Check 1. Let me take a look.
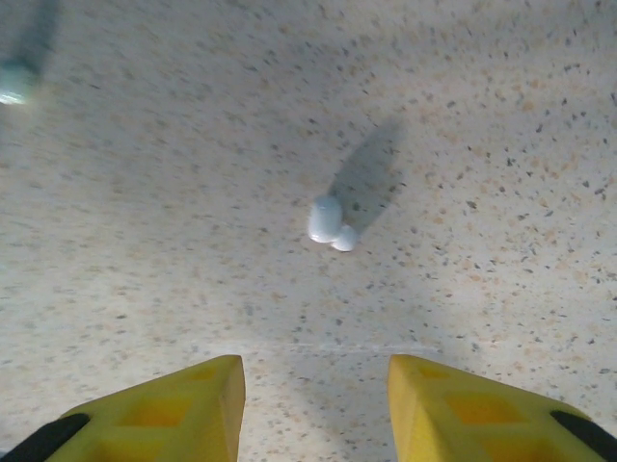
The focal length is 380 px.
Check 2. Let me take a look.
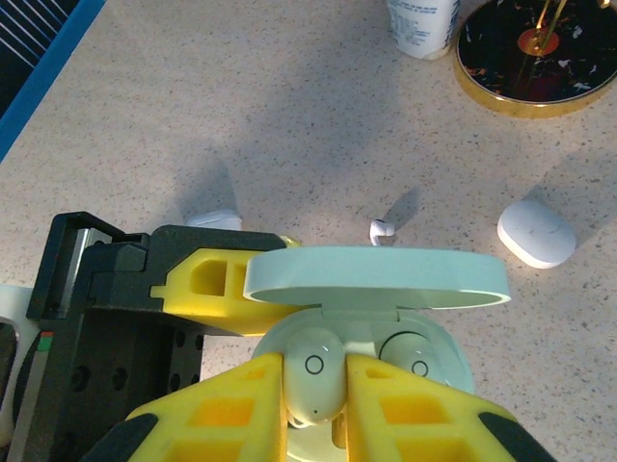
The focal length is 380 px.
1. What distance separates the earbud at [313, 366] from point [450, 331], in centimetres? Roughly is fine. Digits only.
26
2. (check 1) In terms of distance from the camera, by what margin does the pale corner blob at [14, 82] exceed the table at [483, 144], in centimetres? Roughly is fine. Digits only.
4
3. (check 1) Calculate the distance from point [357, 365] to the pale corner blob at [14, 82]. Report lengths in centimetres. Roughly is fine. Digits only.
23
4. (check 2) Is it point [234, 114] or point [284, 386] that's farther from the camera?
point [234, 114]
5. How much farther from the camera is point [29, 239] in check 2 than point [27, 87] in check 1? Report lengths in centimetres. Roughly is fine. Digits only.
26
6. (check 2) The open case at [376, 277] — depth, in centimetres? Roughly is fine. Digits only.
7
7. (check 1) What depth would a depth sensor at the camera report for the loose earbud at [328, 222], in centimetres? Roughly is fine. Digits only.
17
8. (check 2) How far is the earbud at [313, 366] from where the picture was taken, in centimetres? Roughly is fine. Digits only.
8
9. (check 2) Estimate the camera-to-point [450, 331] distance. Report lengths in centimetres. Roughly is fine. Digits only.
31
